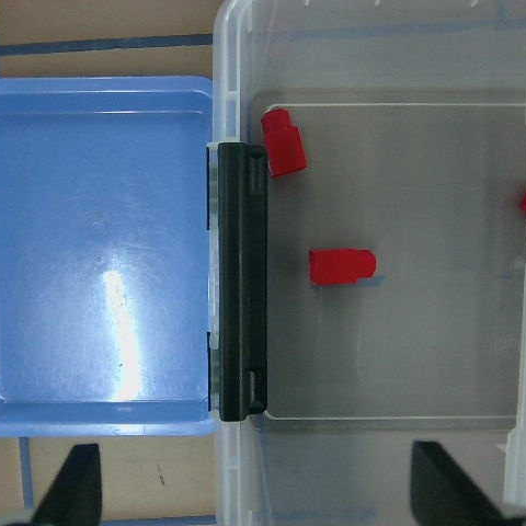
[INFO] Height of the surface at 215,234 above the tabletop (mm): 166
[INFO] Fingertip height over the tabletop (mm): 340
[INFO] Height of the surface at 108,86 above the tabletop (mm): 27
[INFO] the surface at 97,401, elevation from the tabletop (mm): 0
